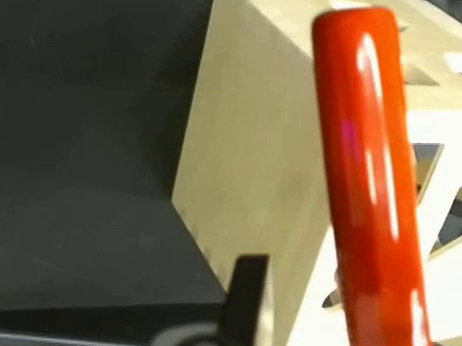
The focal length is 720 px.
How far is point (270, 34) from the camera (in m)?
0.318
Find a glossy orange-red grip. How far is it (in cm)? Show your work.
Position in the image: (355, 32)
Opposite edges: (335, 235), (416, 226)
Span in pixels = sqrt((416 - 335)^2 + (235 - 226)^2) = 81 px
True span ≈ 1.8 cm
Depth = focal length * true span / span in pixels = 720 * 1.8 / 81 = 16.0 cm
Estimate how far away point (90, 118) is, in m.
0.369
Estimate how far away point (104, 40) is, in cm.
34.8
